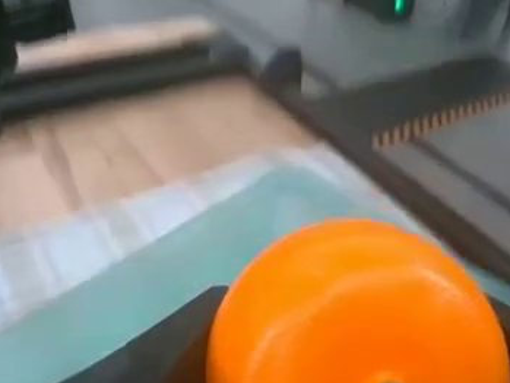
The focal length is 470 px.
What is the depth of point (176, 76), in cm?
51.9
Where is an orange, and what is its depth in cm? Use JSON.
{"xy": [357, 357], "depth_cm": 6.7}
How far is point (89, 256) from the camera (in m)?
0.334
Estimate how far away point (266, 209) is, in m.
0.316
